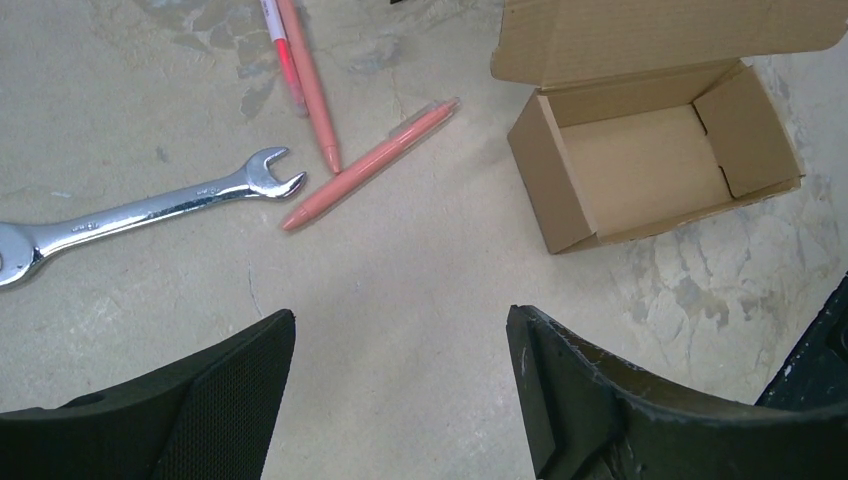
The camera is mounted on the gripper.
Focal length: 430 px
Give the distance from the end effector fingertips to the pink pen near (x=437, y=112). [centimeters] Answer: approx 18.2 cm
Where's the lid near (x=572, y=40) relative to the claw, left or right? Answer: Right, no doubt.
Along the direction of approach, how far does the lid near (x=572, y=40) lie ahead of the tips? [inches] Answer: Close to 6.6 in.
